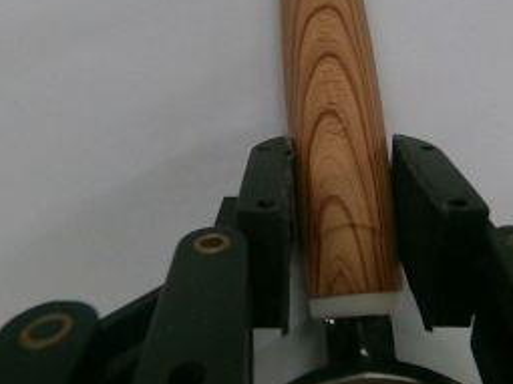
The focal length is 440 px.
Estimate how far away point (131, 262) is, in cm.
10.7
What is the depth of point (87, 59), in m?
0.123
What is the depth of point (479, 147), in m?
0.121
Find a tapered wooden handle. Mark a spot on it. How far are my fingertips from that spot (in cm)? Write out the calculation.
Where the fingertips would meet: pixel (333, 178), depth: about 11.4 cm
Tapered wooden handle: pixel (328, 59), depth: about 9.9 cm
Forward = object depth - fingertip depth = 9.9 - 11.4 = -1.5 cm
Right of the fingertips: about -0.2 cm
Down from the fingertips: about -2.8 cm
Distance = sqrt(forward^2 + right^2 + down^2) = sqrt((-1.5)^2 + (-0.2)^2 + (-2.8)^2) = 3.2 cm
